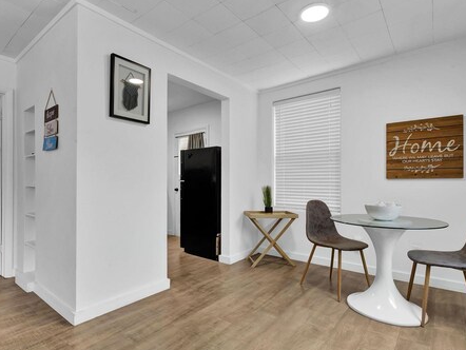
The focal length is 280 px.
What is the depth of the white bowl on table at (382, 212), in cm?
255.9
